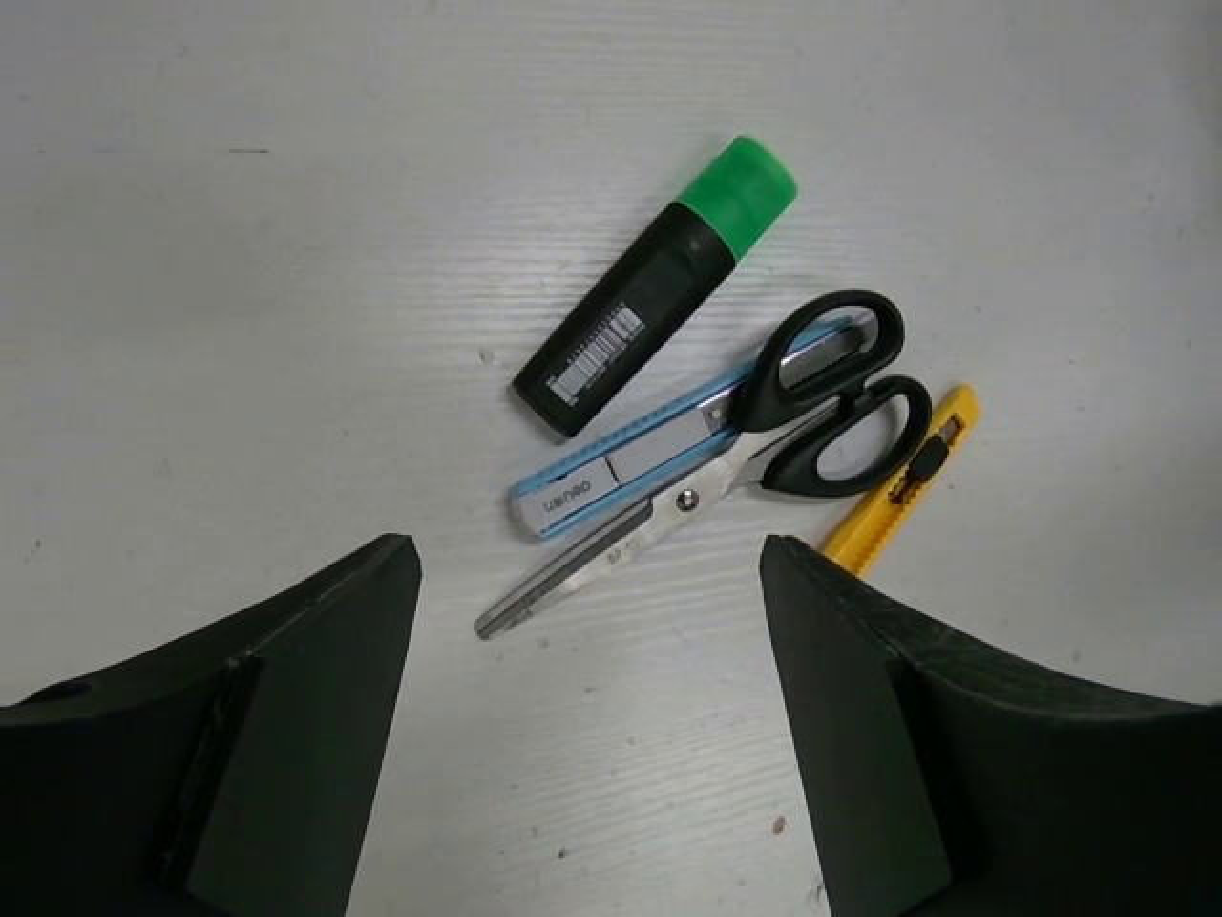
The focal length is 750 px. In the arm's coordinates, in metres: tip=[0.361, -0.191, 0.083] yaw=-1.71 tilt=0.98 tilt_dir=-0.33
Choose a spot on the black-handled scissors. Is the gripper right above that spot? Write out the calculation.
Black-handled scissors: at (787, 425)
Going straight down, the gripper lands at: (533, 542)
Error right in the image ≈ 0.076 m
Error up in the image ≈ 0.035 m
Image right, in the arm's axes = (cos(yaw), sin(yaw)) = (cos(-1.71), sin(-1.71)) = (-0.139, -0.990)
Image up, in the arm's axes = (-sin(yaw), cos(yaw)) = (0.990, -0.139)
Move = error right · image right + error up · image up = 0.076 · (-0.139, -0.990) + 0.035 · (0.990, -0.139) = (0.024, -0.080) m
New position = tip + move = (0.361, -0.191) + (0.024, -0.080) = (0.385, -0.271) m
Length of the move = √(0.024² + (-0.080)²) = 0.084 m
Lined up (within 0.02 m)? 0.084 ≥ 0.02, so no
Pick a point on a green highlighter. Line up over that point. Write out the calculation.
Green highlighter: at (690, 249)
Going straight down, the gripper lands at: (533, 542)
Error right in the image ≈ 0.043 m
Error up in the image ≈ 0.084 m
Image right, in the arm's axes = (cos(yaw), sin(yaw)) = (cos(-1.71), sin(-1.71)) = (-0.139, -0.990)
Image up, in the arm's axes = (-sin(yaw), cos(yaw)) = (0.990, -0.139)
Move = error right · image right + error up · image up = 0.043 · (-0.139, -0.990) + 0.084 · (0.990, -0.139) = (0.077, -0.054) m
New position = tip + move = (0.361, -0.191) + (0.077, -0.054) = (0.438, -0.245) m
Length of the move = √(0.077² + (-0.054)²) = 0.094 m
Lined up to begin with (within 0.02 m)? 0.094 ≥ 0.02, so no
